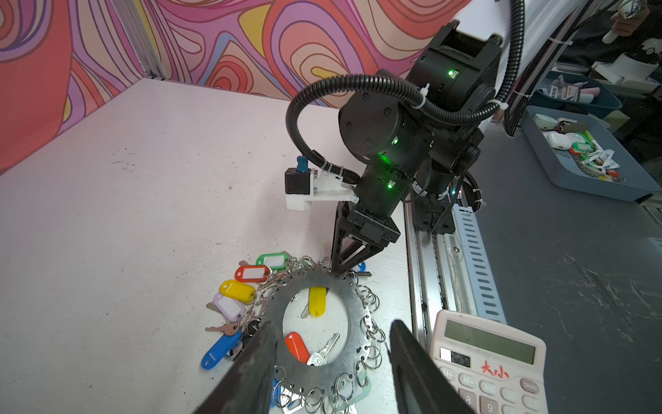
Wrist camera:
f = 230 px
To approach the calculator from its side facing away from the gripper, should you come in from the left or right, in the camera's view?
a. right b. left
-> a
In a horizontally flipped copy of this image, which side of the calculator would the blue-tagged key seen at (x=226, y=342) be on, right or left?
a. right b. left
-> a
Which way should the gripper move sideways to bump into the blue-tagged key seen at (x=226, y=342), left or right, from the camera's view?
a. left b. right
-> a
